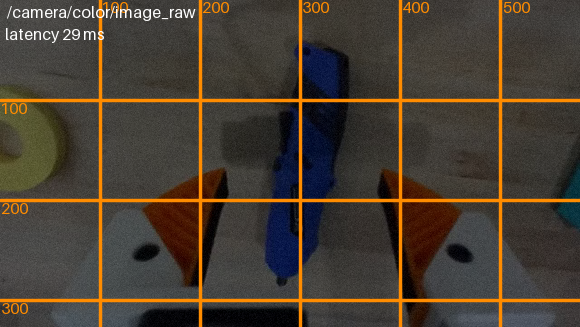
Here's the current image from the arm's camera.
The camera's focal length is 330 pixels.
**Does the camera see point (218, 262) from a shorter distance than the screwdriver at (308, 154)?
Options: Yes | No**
No

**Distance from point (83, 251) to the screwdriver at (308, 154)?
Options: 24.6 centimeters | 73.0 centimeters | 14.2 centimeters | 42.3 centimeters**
24.6 centimeters

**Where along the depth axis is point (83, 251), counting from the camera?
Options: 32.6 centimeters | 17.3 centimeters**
32.6 centimeters

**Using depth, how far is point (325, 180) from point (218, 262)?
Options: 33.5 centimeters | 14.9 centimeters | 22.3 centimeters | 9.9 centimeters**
14.9 centimeters

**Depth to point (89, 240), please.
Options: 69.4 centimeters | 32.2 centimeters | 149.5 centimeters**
32.2 centimeters

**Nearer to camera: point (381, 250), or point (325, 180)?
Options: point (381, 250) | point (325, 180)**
point (325, 180)

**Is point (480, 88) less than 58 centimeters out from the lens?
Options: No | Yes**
Yes

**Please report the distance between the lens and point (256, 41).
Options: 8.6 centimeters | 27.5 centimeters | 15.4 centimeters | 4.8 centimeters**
27.5 centimeters

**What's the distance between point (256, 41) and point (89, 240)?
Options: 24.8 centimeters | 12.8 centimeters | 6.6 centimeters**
24.8 centimeters

